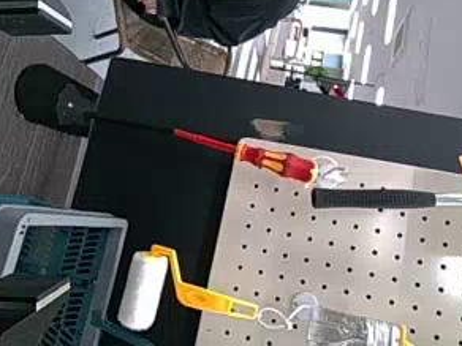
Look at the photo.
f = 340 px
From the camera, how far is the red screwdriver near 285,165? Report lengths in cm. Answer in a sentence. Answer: From the viewpoint of this photo, the red screwdriver near 285,165 is 38.9 cm away.
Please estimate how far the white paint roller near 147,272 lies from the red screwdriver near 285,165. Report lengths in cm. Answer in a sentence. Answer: Measured point to point, the white paint roller near 147,272 and the red screwdriver near 285,165 are 19.8 cm apart.
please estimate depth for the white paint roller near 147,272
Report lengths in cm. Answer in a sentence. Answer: From where the picture was taken, the white paint roller near 147,272 is about 38.6 cm away.
